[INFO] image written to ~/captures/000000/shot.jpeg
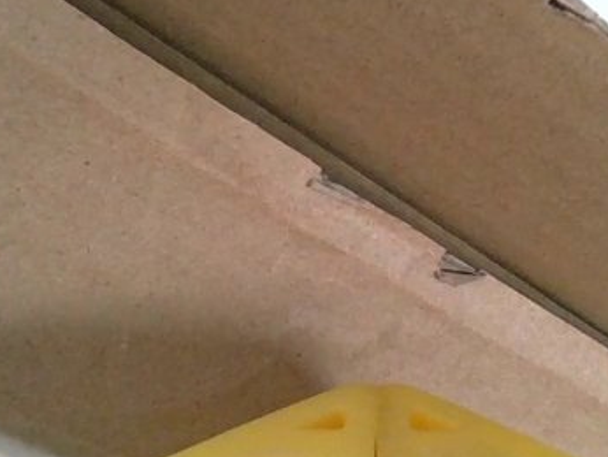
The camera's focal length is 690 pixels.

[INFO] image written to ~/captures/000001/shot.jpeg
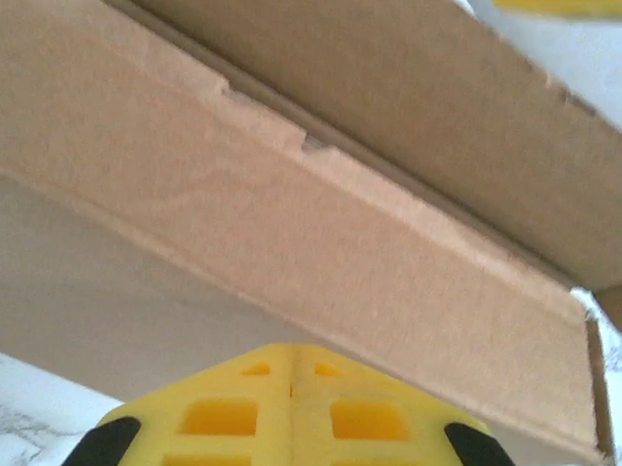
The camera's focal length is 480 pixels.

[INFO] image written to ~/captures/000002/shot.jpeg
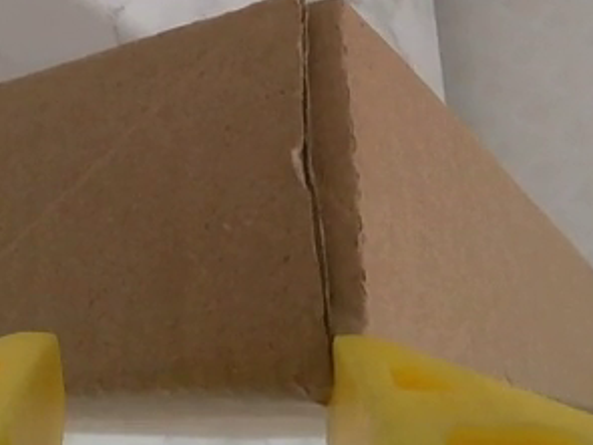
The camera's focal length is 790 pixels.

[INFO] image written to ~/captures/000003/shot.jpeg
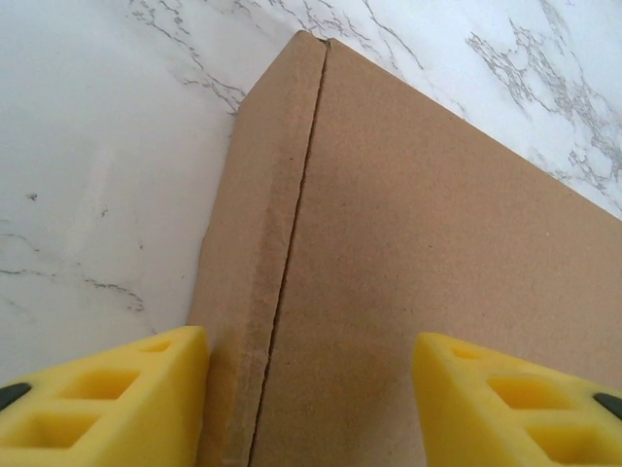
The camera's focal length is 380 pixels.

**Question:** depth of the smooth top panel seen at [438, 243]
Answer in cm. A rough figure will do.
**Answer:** 12cm

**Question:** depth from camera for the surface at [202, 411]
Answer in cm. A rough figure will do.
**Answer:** 9cm

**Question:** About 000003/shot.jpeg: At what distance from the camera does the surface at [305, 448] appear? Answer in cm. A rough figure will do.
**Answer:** 9cm

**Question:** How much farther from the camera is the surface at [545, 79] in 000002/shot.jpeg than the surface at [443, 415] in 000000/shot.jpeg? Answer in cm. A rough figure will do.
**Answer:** 78cm

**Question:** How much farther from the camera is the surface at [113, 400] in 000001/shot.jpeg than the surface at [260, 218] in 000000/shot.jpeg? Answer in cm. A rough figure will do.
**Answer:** 12cm

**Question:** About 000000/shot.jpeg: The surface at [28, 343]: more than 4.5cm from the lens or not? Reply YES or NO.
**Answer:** YES

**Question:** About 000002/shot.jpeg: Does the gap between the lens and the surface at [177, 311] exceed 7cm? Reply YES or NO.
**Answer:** YES

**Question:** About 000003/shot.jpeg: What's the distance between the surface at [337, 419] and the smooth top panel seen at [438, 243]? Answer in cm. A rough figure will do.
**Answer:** 6cm

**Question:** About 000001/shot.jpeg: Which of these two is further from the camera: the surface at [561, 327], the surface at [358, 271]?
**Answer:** the surface at [561, 327]

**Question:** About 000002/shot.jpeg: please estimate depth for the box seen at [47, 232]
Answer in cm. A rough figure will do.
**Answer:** 11cm

